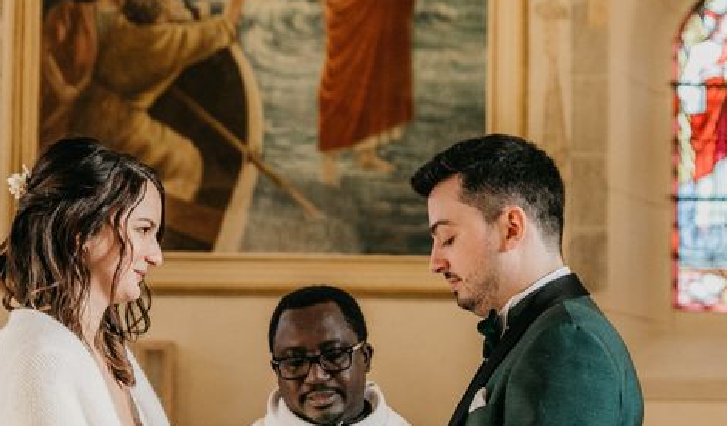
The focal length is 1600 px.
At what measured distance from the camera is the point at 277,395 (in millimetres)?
4762

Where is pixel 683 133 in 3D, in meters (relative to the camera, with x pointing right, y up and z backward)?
(1.70, 0.42, -8.66)

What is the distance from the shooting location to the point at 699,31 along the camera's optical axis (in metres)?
8.81

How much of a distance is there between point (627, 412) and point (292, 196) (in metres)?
4.93

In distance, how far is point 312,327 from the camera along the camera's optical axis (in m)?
4.56

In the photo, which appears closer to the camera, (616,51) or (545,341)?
(545,341)

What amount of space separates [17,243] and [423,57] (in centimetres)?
507

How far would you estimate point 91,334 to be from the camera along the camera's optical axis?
10.3 feet

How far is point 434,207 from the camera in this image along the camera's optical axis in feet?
10.8

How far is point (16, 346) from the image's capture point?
2.99 metres

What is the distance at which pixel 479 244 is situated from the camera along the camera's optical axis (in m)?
3.21

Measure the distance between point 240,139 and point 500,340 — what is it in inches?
192

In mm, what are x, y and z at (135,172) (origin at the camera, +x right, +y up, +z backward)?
(-459, 83, -3208)

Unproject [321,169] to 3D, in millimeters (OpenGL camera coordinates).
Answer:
(-207, 217, -7935)

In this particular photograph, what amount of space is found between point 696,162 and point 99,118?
318 centimetres

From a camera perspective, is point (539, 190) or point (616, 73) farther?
point (616, 73)

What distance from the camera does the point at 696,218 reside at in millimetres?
8602

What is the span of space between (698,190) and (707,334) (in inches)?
31.7

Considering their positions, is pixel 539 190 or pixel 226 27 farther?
pixel 226 27

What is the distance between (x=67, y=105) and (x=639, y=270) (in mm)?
3014

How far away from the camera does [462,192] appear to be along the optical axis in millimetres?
3239
